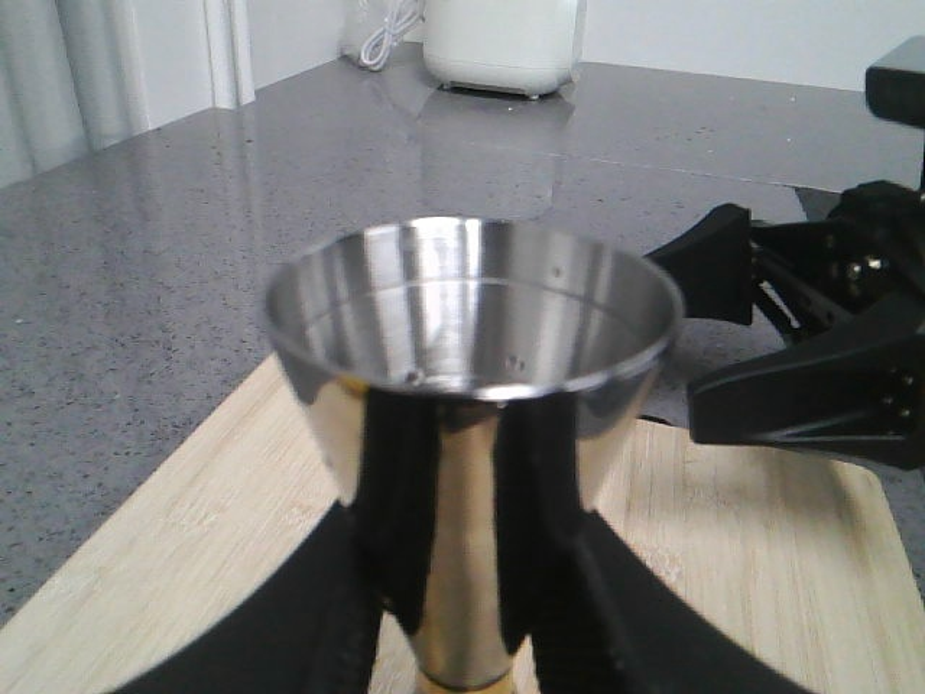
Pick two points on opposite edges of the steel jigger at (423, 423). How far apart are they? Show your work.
True size ≈ 3.9 cm
Endpoints: (281, 358), (595, 503)
Size in pixels = sqrt((595 - 281)^2 + (503 - 358)^2) = 346 px
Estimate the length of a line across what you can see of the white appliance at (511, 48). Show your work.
True size ≈ 20.9 cm
Endpoints: (424, 48), (580, 48)
Size in pixels = 580 - 424 = 156 px
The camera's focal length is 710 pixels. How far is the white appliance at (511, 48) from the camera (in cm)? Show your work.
Distance from the camera = focal length * true size / size in pixels = 710 * 20.9 / 156 = 95.1 cm
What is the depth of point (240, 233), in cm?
51.8
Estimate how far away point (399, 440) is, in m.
0.066
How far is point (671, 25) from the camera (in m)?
1.195
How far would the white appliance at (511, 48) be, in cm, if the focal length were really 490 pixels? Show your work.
Distance from the camera = focal length * true size / size in pixels = 490 * 20.9 / 156 = 65.6 cm
